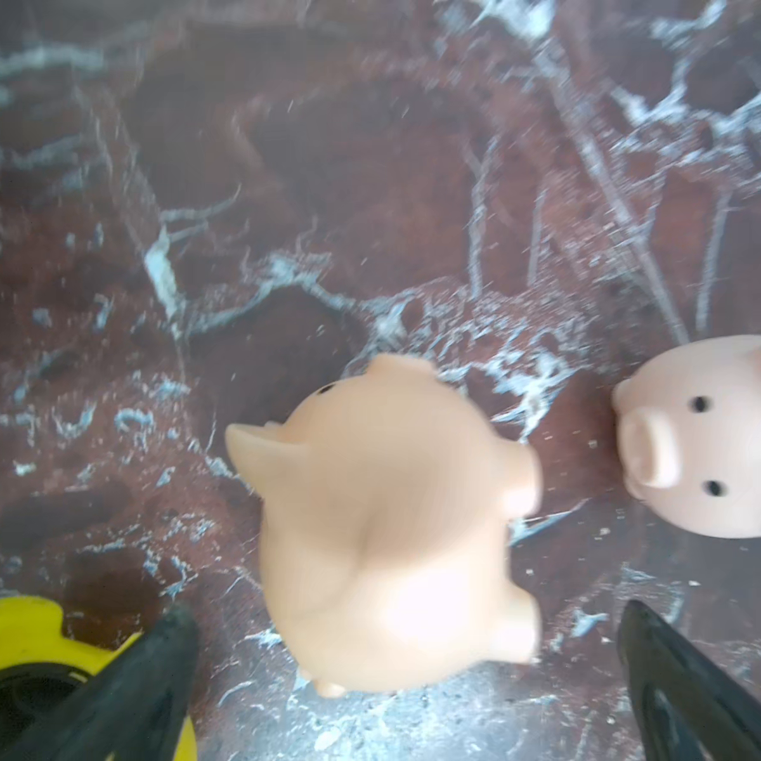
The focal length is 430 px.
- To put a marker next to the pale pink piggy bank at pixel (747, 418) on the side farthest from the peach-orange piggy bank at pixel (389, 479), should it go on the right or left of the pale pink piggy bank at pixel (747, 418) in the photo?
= right
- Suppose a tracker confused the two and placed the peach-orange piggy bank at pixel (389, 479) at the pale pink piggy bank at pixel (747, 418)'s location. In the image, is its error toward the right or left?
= right
